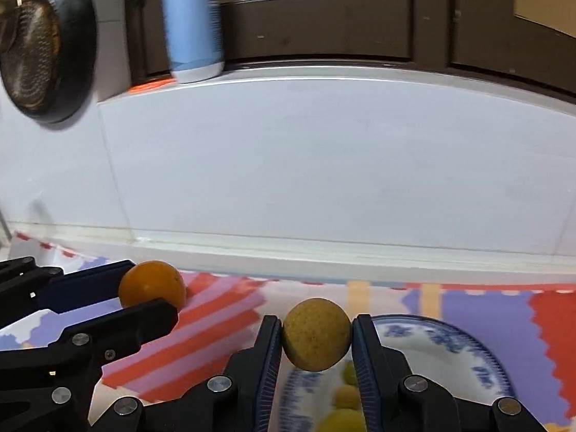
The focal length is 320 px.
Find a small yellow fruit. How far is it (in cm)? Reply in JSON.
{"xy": [316, 335], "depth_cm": 10.3}
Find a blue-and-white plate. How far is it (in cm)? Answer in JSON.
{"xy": [439, 350], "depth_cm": 29.1}
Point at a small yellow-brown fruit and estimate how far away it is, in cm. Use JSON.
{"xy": [347, 396], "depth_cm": 24.0}
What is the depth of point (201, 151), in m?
0.318
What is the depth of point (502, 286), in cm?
34.4
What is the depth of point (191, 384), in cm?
26.9
